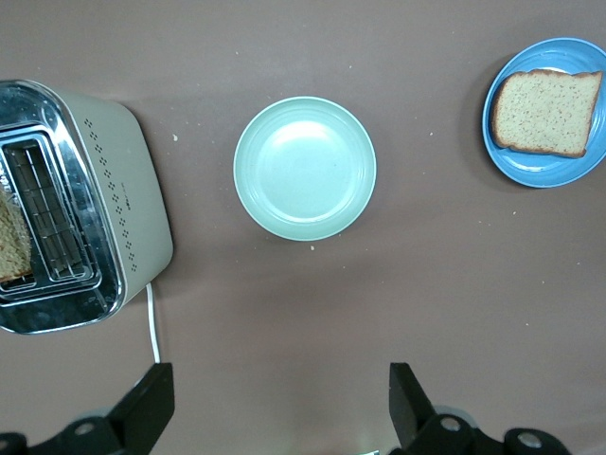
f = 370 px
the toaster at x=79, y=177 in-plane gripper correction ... 20.8 centimeters to the left; 9.7 centimeters up
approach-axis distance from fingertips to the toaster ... 19.3 centimeters
